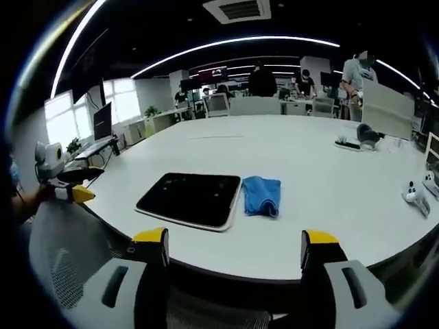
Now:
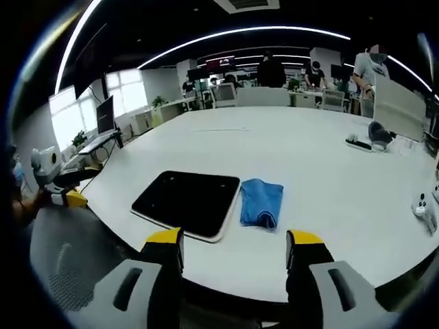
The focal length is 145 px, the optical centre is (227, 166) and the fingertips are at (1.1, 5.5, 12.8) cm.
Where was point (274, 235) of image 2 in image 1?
[278, 222]
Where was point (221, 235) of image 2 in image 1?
[228, 224]
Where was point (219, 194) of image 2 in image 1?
[222, 190]
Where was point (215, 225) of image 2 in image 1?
[221, 216]
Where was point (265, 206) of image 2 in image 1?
[267, 197]
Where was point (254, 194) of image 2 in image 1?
[255, 189]
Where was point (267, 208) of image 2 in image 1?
[269, 197]
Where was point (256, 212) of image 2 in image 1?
[259, 201]
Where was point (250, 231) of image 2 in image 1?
[255, 220]
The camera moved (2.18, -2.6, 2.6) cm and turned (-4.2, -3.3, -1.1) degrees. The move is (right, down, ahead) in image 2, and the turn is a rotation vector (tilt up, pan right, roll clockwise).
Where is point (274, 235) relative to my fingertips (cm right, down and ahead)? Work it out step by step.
In image 1: (278, 222)
Lens distortion: too large to triangulate
Depth ≈ 19.2 cm
Right of the camera ≈ 7.0 cm
Down from the camera ≈ 10.4 cm
Offset = (right, down, depth) − fingertips = (7.0, 10.4, 19.2) − (1.1, 5.5, 12.8) = (5.9, 4.9, 6.4) cm
Would closing now pinch that exact spot? no
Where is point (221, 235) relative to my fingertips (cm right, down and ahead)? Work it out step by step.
In image 1: (228, 224)
Lens distortion: too large to triangulate
Depth ≈ 19.9 cm
Right of the camera ≈ -1.0 cm
Down from the camera ≈ 10.4 cm
Offset = (right, down, depth) − fingertips = (-1.0, 10.4, 19.9) − (1.1, 5.5, 12.8) = (-2.1, 4.9, 7.1) cm
Would closing now pinch that exact spot? no
